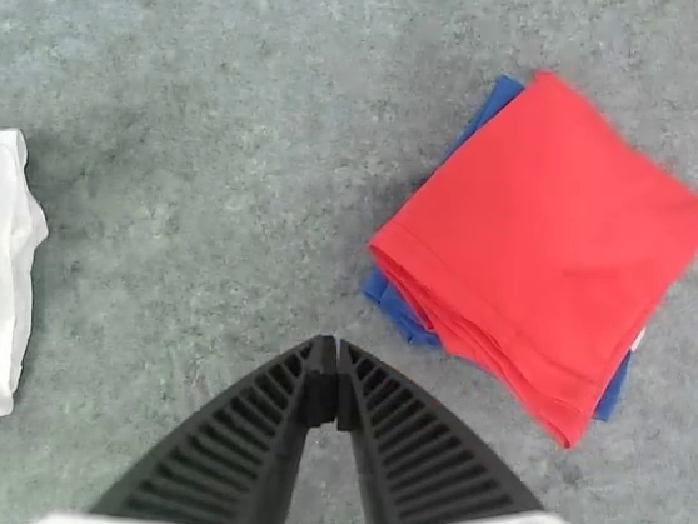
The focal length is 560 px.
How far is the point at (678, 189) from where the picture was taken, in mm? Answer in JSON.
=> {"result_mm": 327}
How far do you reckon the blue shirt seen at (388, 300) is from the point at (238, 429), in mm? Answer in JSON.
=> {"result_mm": 213}
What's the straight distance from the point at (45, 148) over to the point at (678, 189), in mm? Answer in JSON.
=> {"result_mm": 358}
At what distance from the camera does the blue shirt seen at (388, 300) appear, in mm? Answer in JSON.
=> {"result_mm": 311}
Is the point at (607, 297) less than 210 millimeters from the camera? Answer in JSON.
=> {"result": false}
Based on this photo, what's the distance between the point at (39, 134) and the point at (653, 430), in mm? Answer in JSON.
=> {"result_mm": 397}
